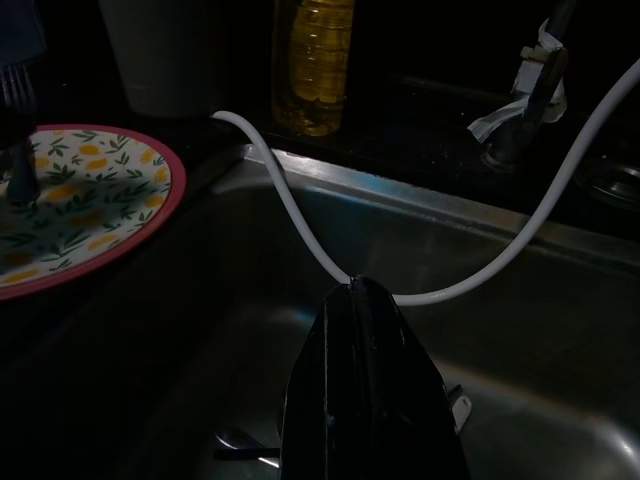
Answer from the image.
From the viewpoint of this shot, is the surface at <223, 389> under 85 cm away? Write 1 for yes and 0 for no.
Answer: 1
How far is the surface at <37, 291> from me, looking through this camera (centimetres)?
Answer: 21.0
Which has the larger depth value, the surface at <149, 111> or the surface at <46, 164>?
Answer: surface at <149, 111>
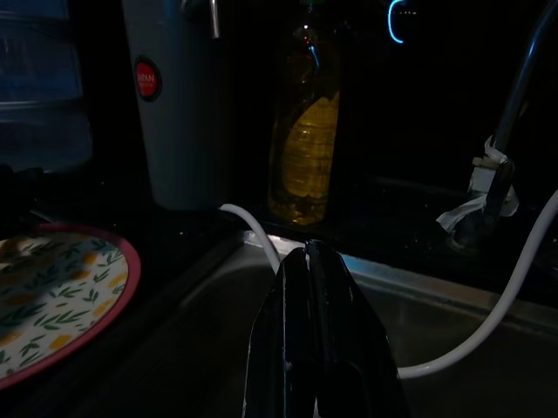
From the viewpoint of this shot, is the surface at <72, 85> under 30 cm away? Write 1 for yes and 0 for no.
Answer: 0
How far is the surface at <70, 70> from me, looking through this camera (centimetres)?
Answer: 48.4
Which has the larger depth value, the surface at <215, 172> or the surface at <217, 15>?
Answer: surface at <215, 172>
